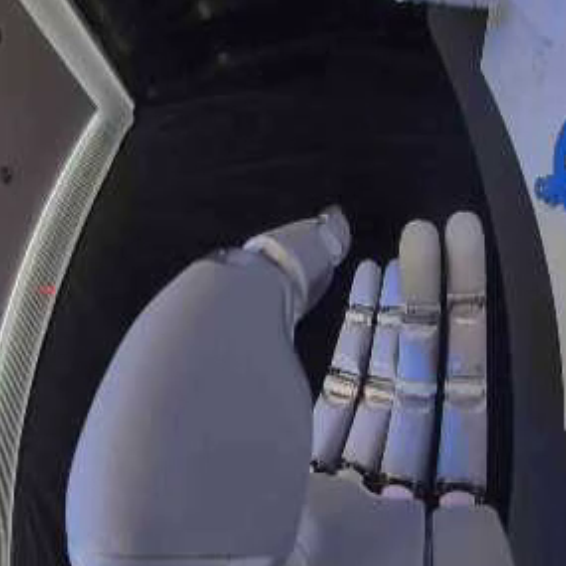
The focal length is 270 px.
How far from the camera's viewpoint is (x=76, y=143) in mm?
1298

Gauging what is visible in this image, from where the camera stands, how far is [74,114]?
1.297 meters

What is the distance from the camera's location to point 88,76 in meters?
1.386

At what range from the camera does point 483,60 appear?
276 mm

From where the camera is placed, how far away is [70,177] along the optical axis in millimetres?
1250

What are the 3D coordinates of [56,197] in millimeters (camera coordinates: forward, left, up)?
(1173, 1254, 411)

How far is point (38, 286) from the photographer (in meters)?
1.047

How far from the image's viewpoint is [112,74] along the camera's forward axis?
155.0 cm

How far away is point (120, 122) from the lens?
1574 mm

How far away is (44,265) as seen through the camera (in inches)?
42.77
